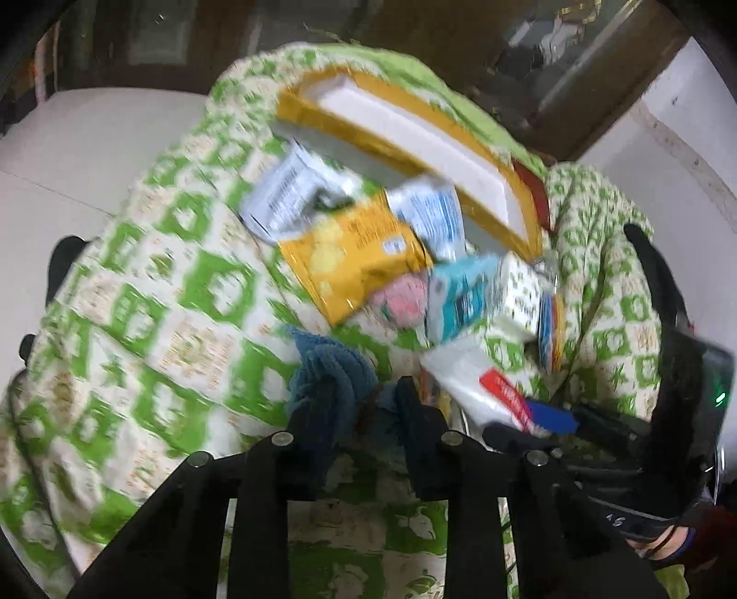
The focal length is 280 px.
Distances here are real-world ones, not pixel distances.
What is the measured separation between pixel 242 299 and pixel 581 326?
0.34 meters

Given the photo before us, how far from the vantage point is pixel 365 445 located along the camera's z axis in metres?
0.13

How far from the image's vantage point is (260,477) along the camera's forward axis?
0.197 feet

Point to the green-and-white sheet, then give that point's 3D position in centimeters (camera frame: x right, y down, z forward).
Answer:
[161, 300], at (-11.7, -0.6, 13.0)

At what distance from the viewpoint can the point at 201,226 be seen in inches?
6.05

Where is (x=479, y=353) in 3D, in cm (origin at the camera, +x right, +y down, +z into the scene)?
(7.7, 3.0, 18.3)

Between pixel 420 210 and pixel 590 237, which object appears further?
pixel 590 237

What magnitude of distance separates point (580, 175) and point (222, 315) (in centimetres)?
59.7

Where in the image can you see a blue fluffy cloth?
(323,369)

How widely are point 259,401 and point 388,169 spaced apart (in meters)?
0.20

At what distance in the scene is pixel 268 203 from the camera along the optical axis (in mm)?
169

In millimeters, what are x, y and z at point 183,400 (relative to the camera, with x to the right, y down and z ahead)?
(-85, 41, 106)

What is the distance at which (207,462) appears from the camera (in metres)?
0.07

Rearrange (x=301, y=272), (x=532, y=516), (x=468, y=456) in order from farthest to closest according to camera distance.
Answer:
(x=301, y=272)
(x=468, y=456)
(x=532, y=516)

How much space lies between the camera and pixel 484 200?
318 millimetres

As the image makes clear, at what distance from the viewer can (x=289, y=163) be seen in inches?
7.12

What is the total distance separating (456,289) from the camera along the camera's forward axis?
18.1cm

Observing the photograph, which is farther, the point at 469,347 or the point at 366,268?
the point at 469,347

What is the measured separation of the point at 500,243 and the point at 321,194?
6.97 inches
